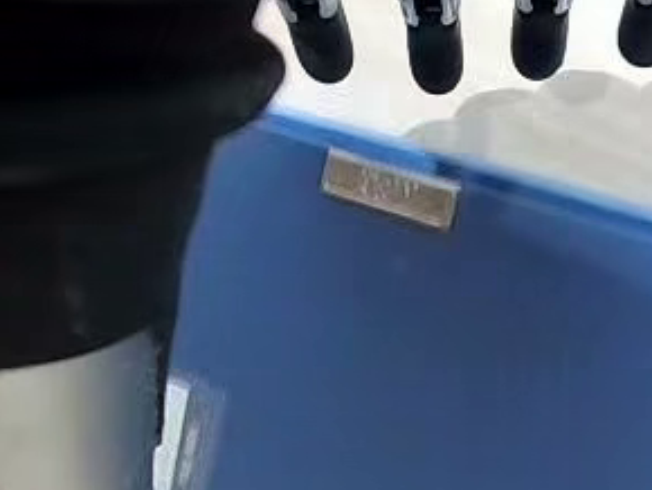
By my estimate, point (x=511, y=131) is 8.9 inches from the camera.
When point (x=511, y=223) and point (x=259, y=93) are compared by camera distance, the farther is point (x=511, y=223).
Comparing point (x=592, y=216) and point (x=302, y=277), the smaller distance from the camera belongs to point (x=592, y=216).
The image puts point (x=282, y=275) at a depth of 7.0 inches.
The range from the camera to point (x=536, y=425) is 5.9 inches.
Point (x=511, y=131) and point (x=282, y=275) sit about 3.8 inches from each other.
